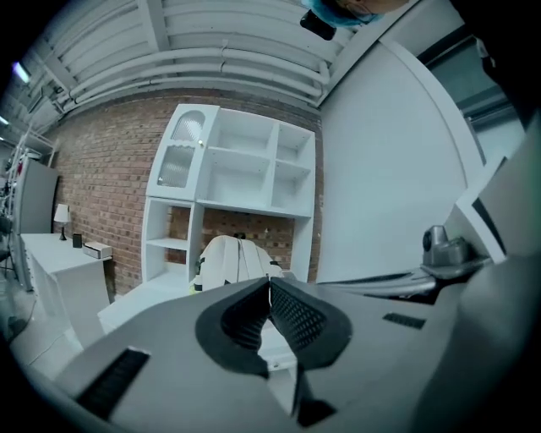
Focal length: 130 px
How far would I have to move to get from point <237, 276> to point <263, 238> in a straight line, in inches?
Approximately 21 inches.
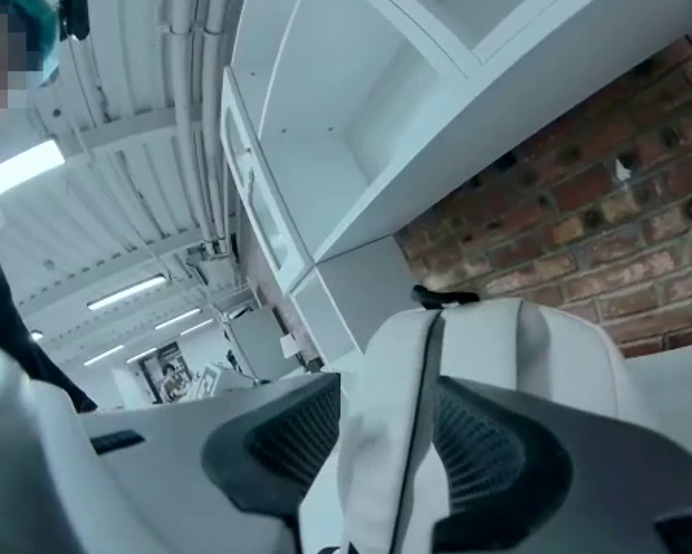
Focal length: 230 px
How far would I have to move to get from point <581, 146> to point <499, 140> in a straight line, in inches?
Approximately 7 inches.
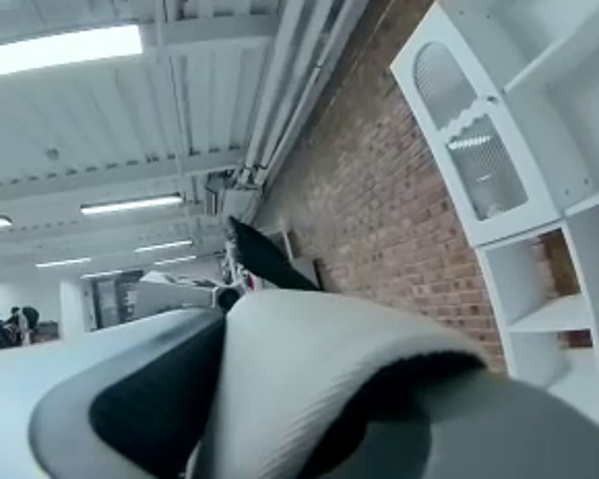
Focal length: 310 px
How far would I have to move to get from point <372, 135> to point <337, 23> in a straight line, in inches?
Approximately 26 inches.
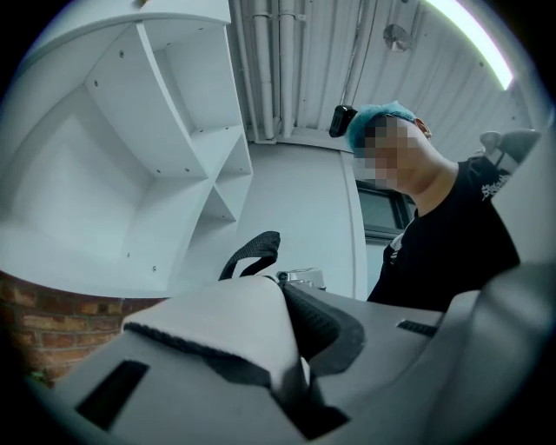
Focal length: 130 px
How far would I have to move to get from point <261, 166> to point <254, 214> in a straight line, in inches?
Approximately 21 inches.
